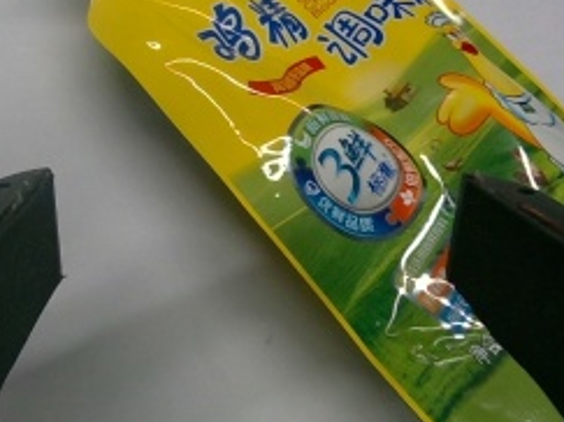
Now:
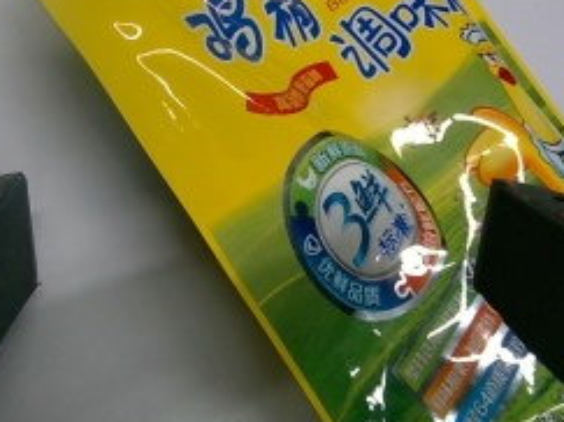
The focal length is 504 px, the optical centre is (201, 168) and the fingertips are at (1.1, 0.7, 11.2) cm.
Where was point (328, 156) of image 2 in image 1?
[318, 122]
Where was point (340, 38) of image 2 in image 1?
[324, 37]
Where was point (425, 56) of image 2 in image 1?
[396, 41]
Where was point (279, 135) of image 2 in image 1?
[277, 110]
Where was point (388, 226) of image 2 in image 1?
[374, 171]
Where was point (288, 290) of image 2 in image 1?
[295, 220]
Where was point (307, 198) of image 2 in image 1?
[304, 154]
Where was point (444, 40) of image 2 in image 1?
[411, 27]
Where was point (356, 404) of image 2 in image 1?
[360, 303]
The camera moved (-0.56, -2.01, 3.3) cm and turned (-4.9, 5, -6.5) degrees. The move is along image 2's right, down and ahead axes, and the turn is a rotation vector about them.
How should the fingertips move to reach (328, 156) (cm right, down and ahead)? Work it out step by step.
Match in image 1: (318, 122)
Lens distortion: small
Corrected for the turn = (318, 122) rotated by (4.9, -5, 6.5) degrees = (280, 90)
Shift in y = 90 - 156 = -66 px
Pixels from centre = 90 - 168 = -78 px
Depth = (focal length * move down - pixels from centre * move ahead) / shift = (504 * (-2.01) - (-78) * 3.3) / (-66) = (-1013.04 - (-257.4)) / (-66) = -755.64 / (-66) = 11.4 cm
Right of the camera = (x - centre x) * depth / focal length = (328 - 201) * 11.4 / 504 = 2.9 cm
Down from the camera = (y - centre y) * depth / focal length = (156 - 168) * 11.4 / 504 = -0.3 cm
Offset = (right, down, depth) - fingertips = (2.9, -0.3, 11.4) - (1.1, 0.7, 11.2) = (1.8, -1.0, 0.2) cm
Between the fingers? yes
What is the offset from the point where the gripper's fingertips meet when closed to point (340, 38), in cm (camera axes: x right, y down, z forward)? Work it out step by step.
Match in image 1: (324, 37)
Lens distortion: small
Corrected for the turn = (324, 37) rotated by (4.9, -5, 6.5) degrees = (297, 5)
Shift in x = 297 - 340 = -43 px
Pixels from centre = 297 - 201 = 96 px
Depth = (focal length * move right - pixels from centre * move ahead) / shift = (504 * (-0.56) - 96 * 3.3) / (-43) = (-282.24 - 316.8) / (-43) = -599.04 / (-43) = 13.9 cm
Right of the camera = (x - centre x) * depth / focal length = (340 - 201) * 13.9 / 504 = 3.8 cm
Down from the camera = (y - centre y) * depth / focal length = (38 - 168) * 13.9 / 504 = -3.6 cm
Offset = (right, down, depth) - fingertips = (3.8, -3.6, 13.9) - (1.1, 0.7, 11.2) = (2.7, -4.3, 2.7) cm
Between the fingers? no
